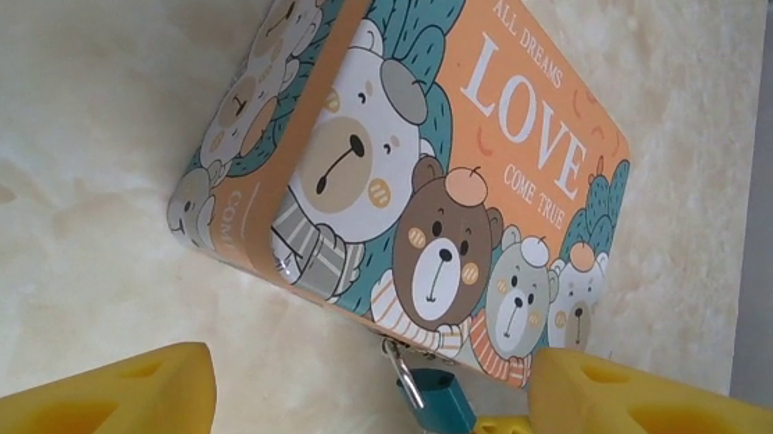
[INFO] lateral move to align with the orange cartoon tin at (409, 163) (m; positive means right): 0.011
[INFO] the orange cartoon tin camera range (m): 0.164
